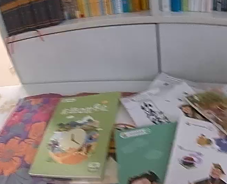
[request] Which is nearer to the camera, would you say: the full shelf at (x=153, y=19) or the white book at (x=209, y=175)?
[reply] The white book
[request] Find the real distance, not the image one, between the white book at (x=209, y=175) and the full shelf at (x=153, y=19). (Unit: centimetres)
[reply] 37.6 cm
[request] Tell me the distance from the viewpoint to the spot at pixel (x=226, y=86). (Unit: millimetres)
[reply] 499 mm
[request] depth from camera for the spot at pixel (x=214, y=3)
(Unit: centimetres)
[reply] 48.4 cm
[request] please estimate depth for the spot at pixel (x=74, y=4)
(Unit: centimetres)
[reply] 57.2 cm
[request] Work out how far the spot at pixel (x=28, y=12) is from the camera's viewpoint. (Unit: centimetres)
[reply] 57.8 cm
